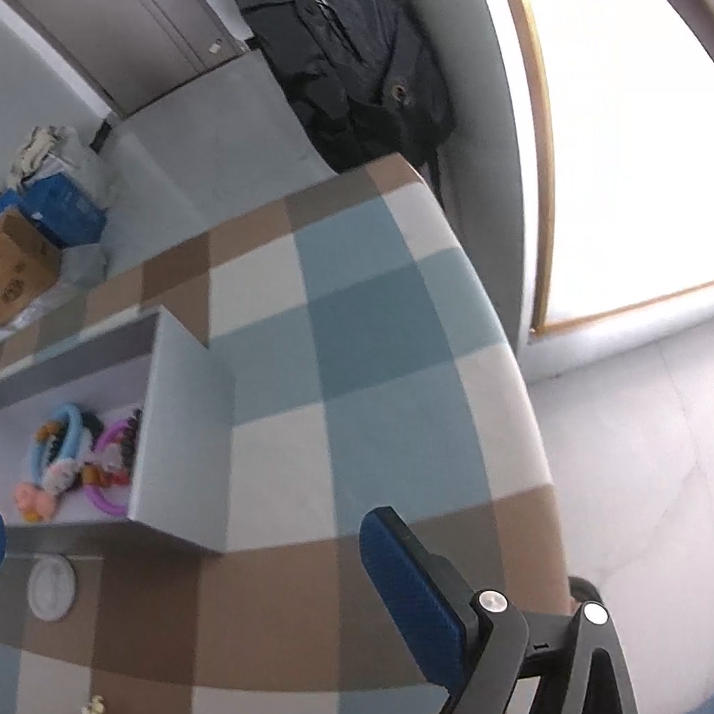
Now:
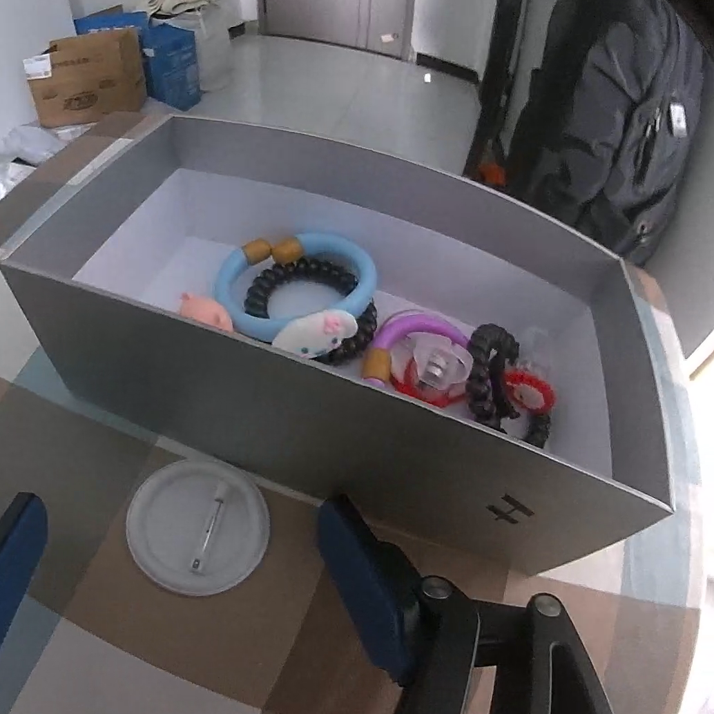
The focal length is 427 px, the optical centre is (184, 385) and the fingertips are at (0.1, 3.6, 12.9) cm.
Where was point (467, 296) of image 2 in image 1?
[133, 386]
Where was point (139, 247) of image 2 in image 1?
[4, 462]
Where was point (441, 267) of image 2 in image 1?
[110, 386]
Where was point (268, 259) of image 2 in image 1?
[50, 436]
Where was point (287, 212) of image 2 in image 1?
[47, 404]
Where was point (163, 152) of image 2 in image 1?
out of view
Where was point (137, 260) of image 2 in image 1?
[7, 470]
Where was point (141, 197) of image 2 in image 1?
out of view
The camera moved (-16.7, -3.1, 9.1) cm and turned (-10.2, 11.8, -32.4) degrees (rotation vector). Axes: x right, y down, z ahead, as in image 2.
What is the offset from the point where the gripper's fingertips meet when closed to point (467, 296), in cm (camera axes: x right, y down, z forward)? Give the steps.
In image 1: (133, 386)
Lens distortion: too large to triangulate
Depth ~ 13.8 cm
Right of the camera ~ 11.1 cm
Down from the camera ~ -3.5 cm
Offset = (right, down, depth) - fingertips = (11.1, -3.5, 13.8) - (0.1, 3.6, 12.9) = (11.0, -7.1, 0.9) cm
Between the fingers? no
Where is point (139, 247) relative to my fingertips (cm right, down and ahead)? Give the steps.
In image 1: (4, 462)
Lens distortion: too large to triangulate
Depth ~ 15.7 cm
Right of the camera ~ -1.7 cm
Down from the camera ~ -5.3 cm
Offset = (right, down, depth) - fingertips = (-1.7, -5.3, 15.7) - (0.1, 3.6, 12.9) = (-1.8, -8.9, 2.8) cm
Between the fingers? no
